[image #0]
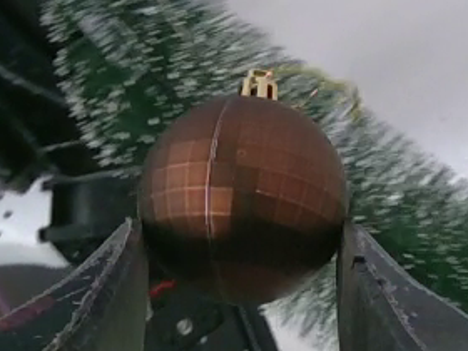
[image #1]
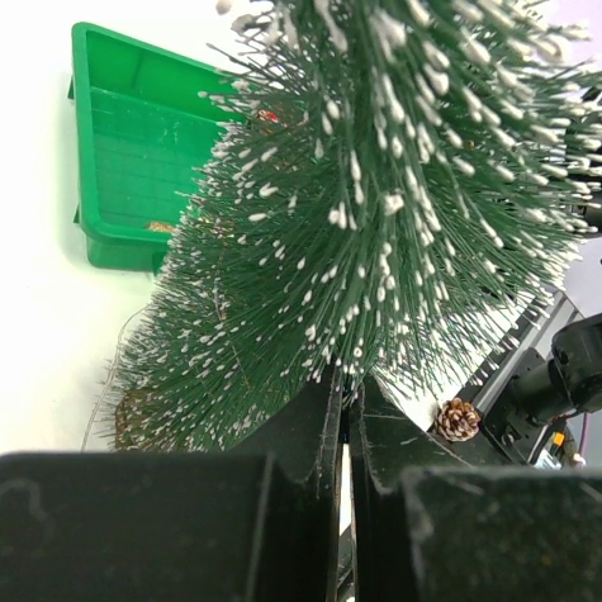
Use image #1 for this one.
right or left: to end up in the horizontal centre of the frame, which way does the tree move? left
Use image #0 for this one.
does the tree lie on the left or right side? left
